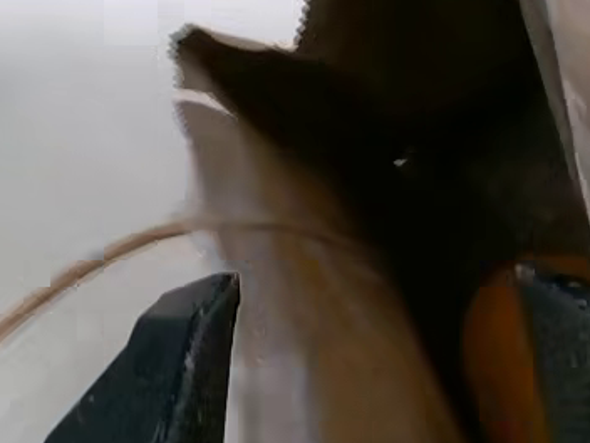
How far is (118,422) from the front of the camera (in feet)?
0.218

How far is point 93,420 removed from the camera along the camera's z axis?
0.067m

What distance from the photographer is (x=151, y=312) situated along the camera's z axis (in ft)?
0.273

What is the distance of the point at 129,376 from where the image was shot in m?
0.072

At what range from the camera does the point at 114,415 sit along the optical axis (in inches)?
2.65

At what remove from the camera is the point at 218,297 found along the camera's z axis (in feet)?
0.290

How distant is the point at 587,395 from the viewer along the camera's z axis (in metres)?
0.076

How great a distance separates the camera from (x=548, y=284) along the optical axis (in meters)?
0.092

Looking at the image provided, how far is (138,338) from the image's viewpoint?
7.8 cm
